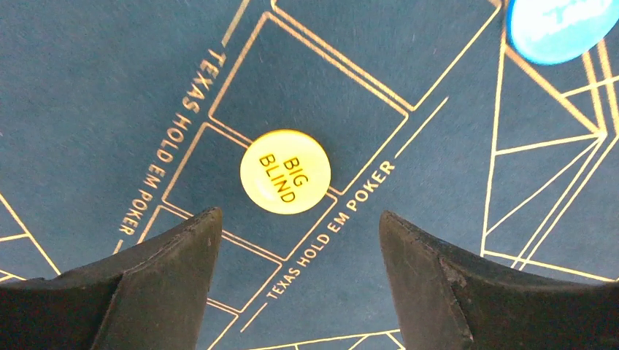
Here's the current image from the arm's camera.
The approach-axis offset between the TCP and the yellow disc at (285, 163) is 3.5 cm.
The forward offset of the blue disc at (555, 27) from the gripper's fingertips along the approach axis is 6.3 cm.
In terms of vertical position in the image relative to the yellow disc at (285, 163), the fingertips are further down.
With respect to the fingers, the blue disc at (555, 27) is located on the right.
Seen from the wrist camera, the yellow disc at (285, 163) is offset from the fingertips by 0.8 cm to the left.
